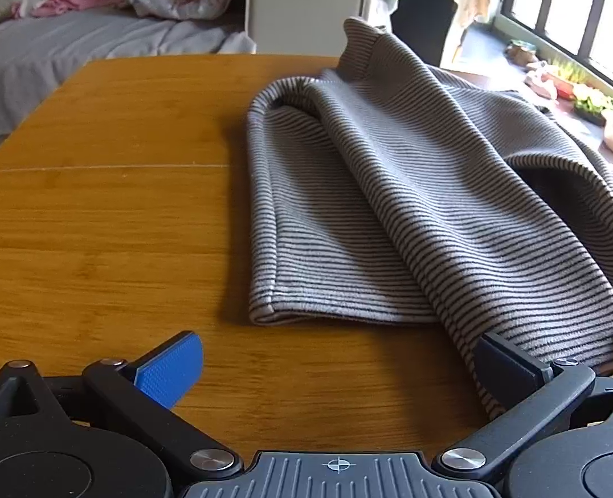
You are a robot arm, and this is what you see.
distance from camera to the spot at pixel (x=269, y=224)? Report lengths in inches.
9.0 inches
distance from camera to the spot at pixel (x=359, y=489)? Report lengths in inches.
2.2 inches
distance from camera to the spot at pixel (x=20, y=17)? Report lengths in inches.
38.8 inches
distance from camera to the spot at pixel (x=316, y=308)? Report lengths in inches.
7.2 inches
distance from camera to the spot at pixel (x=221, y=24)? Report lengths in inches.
32.2 inches
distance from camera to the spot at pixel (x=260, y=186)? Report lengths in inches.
9.9 inches
